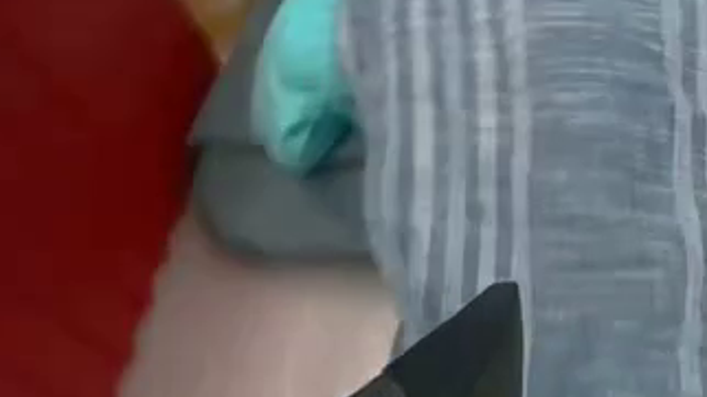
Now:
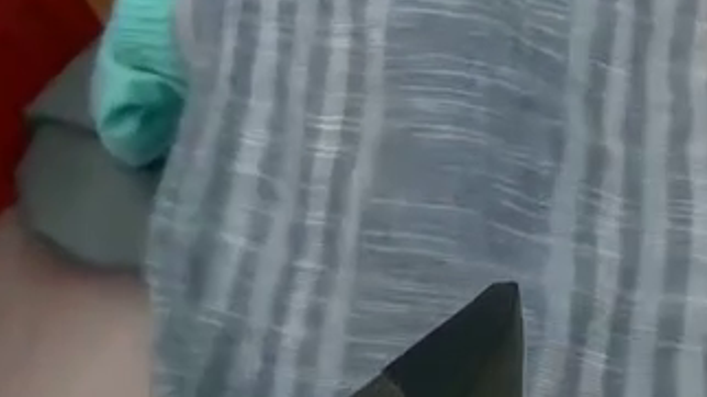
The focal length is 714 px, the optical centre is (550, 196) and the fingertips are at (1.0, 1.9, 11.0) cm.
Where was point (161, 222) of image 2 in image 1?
[372, 212]
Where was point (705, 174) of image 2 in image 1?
out of view
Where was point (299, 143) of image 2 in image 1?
[464, 139]
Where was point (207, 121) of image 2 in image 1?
[387, 128]
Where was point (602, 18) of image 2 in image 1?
[686, 11]
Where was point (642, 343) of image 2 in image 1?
out of view
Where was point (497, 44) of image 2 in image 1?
[612, 44]
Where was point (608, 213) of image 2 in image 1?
out of view
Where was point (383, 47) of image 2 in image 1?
[524, 56]
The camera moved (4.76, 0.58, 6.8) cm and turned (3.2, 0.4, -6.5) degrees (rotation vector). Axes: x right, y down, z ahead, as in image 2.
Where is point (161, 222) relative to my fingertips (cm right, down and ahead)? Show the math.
Same point in image 1: (372, 212)
Lens distortion: small
With the camera's turn undone = (372, 212) rotated by (-3.2, -0.4, 6.5) degrees = (363, 231)
Disparity in x = 363 - 161 = 202 px
Pixels from centre = 363 - 550 = -187 px
Depth = (focal length * move right - pixels from centre * move ahead) / disparity = (714 * 4.76 - (-187) * 6.8) / 202 = (3398.64 - (-1271.6)) / 202 = 4670.24 / 202 = 23.1 cm
Right of the camera = (x - centre x) * depth / focal length = (161 - 550) * 23.1 / 714 = -12.6 cm
Down from the camera = (y - centre y) * depth / focal length = (222 - 196) * 23.1 / 714 = 0.8 cm
Offset = (right, down, depth) - fingertips = (-12.6, 0.8, 23.1) - (1.0, 1.9, 11.0) = (-13.6, -1.1, 12.1) cm
If I closed now, would that point be between the fingertips? no
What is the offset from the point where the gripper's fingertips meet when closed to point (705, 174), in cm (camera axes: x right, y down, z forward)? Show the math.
Same point in image 1: out of view, so can't triangulate
Depth by eye ~ 24.8 cm
Right of the camera = (x - centre x) * depth / focal length = (705 - 550) * 24.8 / 714 = 5.4 cm
Down from the camera = (y - centre y) * depth / focal length = (174 - 196) * 24.8 / 714 = -0.8 cm
Offset = (right, down, depth) - fingertips = (5.4, -0.8, 24.8) - (1.0, 1.9, 11.0) = (4.4, -2.7, 13.8) cm
If I closed now, would that point be between the fingertips? no
